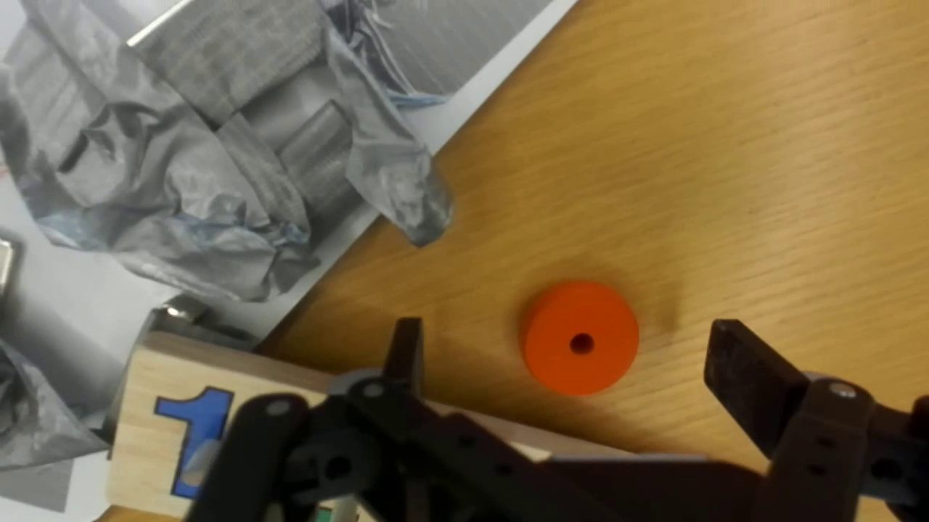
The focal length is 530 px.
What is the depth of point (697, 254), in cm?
16.7
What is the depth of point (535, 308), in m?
0.166
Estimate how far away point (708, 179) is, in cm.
16.0
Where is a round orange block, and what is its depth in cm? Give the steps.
Location: (578, 325)
Edges: (522, 338), (638, 338)
Apparent size = 638 - 522 = 116 px
Physical size ~ 3.6 cm
Depth = focal length * physical size / apparent size = 530 * 3.6 / 116 = 16.4 cm
